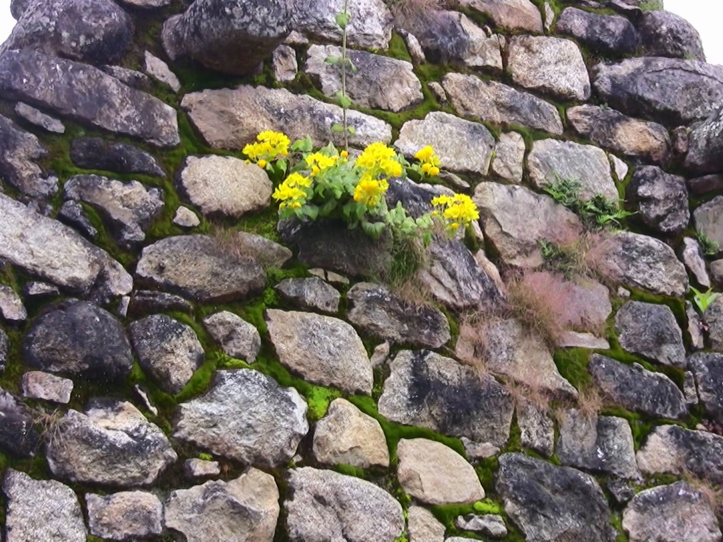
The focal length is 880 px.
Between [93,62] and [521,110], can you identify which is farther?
[521,110]

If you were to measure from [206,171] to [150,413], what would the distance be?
89cm

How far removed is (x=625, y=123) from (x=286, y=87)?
1.63 metres

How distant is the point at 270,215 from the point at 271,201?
5 cm

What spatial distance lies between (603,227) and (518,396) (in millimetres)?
1007

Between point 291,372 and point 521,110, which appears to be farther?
point 521,110

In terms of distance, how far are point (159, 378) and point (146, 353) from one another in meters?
0.08

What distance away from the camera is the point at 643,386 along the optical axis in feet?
10.6

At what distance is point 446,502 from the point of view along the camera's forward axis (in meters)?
2.67

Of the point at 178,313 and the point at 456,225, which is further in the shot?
the point at 456,225

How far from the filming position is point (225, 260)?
8.99 ft

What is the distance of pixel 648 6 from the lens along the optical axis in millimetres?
4255

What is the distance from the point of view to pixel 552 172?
367 cm

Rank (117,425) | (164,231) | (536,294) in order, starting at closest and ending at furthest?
(117,425)
(164,231)
(536,294)

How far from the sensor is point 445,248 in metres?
3.17

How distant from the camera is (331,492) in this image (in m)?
2.49

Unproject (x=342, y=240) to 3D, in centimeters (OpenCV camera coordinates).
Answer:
(-6, -10, 296)

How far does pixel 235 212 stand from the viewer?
289 centimetres

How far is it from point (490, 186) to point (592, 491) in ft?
4.06

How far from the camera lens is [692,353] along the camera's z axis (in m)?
3.45

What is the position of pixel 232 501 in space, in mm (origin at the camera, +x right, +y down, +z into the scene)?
(-341, 610, 2312)

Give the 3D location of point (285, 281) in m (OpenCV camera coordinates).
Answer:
(-0.24, 0.03, 2.82)

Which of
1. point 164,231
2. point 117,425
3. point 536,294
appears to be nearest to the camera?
point 117,425
